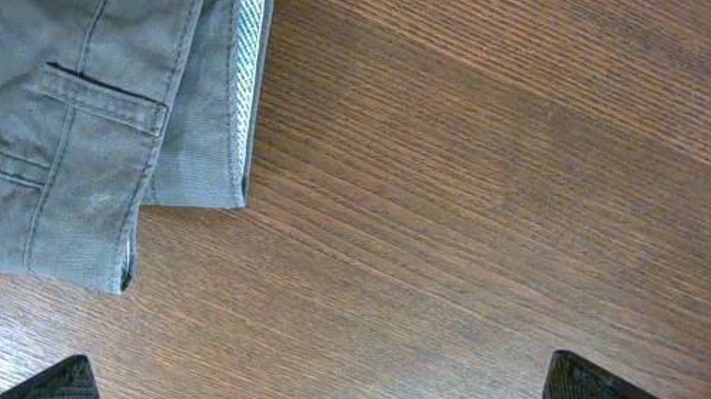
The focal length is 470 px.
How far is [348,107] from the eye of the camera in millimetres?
213

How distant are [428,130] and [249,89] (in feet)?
0.275

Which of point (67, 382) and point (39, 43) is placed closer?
point (67, 382)

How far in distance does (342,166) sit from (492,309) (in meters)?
0.099

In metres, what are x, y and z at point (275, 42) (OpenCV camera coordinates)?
(-0.036, -0.071, 0.209)

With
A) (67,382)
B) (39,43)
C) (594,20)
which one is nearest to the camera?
(67,382)

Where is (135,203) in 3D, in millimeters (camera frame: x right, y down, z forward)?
(-82, 2, 168)

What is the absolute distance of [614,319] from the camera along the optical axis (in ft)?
0.748

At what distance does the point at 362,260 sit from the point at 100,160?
12.0 centimetres

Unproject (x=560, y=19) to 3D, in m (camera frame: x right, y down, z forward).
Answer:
(0.090, -0.079, 0.212)

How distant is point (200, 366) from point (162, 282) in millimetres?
46

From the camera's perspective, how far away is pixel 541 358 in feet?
0.751

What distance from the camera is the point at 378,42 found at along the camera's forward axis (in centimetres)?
21.1

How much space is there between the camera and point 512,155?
8.58 inches

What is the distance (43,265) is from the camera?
17.0cm

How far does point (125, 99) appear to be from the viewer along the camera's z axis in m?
0.164

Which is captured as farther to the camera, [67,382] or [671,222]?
[671,222]

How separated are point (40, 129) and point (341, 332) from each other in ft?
0.507

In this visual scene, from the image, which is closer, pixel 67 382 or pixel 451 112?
pixel 67 382

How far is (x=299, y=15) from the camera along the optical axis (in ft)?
0.683

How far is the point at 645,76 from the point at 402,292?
14.6 centimetres

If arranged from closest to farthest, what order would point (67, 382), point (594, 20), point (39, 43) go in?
point (67, 382)
point (39, 43)
point (594, 20)

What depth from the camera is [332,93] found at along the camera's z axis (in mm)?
212
